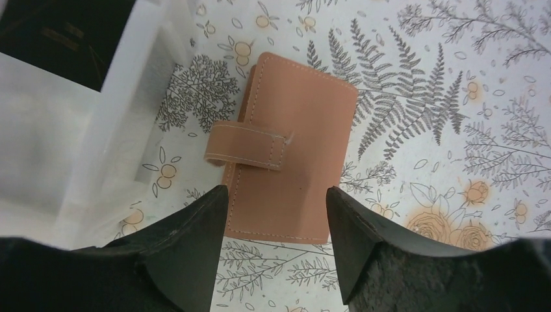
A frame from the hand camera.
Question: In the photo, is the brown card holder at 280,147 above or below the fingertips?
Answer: above

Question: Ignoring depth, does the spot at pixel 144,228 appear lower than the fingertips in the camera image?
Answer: yes

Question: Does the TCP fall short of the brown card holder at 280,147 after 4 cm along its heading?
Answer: no

